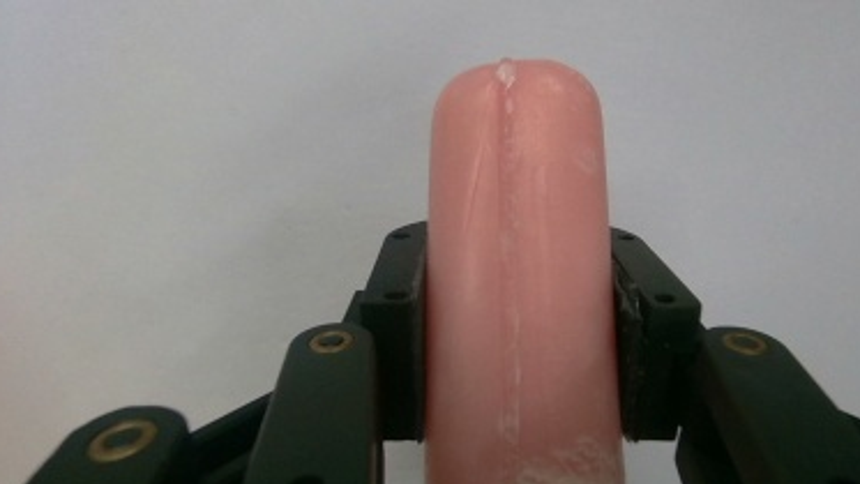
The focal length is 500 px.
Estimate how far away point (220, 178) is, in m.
0.16
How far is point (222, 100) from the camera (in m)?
0.17
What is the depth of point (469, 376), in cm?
7.8
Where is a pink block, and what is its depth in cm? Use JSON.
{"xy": [522, 404], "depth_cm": 7.5}
